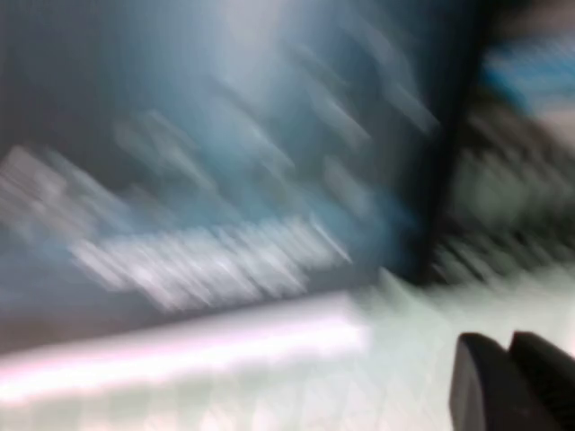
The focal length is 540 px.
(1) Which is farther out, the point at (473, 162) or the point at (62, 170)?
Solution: Looks like the point at (473, 162).
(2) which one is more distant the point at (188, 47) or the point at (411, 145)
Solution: Looks like the point at (411, 145).
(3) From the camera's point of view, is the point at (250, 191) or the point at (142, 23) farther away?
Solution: The farther one is the point at (250, 191).
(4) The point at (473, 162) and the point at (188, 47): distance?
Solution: Straight line: 7.4 inches.
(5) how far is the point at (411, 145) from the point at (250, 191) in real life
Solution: Looks like 4.0 inches.
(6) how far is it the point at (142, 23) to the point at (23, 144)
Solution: Estimated: 2.9 inches.
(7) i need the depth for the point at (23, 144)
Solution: 9.1 inches, roughly.
